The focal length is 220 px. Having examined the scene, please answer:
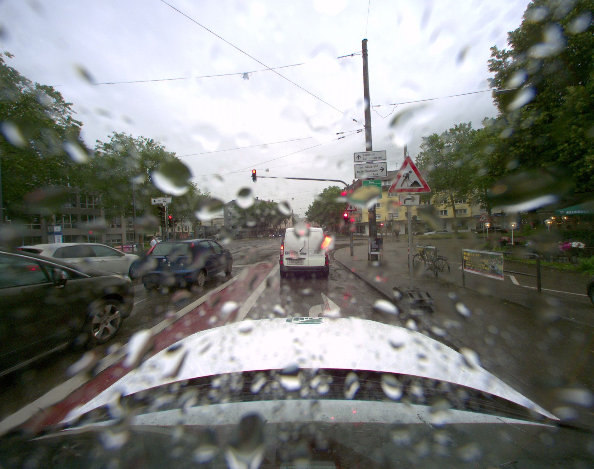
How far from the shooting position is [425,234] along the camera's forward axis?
36.1m

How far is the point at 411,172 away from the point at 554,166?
49.5ft

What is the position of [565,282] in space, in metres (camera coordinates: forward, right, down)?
(7.59, 9.01, 1.67)

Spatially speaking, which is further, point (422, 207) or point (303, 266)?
point (422, 207)

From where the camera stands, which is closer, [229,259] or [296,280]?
[296,280]

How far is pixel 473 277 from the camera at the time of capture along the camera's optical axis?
26.1ft

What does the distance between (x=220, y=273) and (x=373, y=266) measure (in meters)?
8.53

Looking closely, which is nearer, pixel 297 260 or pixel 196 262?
pixel 196 262

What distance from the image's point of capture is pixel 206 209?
79.3 meters

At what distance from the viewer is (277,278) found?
24.7 ft

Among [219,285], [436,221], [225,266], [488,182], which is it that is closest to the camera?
[219,285]

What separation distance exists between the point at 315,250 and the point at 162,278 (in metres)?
4.58

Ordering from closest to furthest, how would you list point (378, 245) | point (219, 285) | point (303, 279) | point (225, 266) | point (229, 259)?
point (219, 285), point (303, 279), point (225, 266), point (229, 259), point (378, 245)

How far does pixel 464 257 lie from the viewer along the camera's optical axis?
238 inches

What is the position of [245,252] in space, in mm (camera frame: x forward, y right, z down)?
(19146, -4765, 1686)

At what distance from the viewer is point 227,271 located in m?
8.72

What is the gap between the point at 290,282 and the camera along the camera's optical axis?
294 inches

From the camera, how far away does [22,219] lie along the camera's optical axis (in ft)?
111

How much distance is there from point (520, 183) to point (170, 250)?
926 inches

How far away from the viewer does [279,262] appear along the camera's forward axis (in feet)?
24.8

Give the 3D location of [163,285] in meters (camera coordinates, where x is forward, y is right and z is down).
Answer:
(5.94, -3.67, 1.39)

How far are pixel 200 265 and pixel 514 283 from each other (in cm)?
1031

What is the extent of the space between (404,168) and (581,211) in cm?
1237
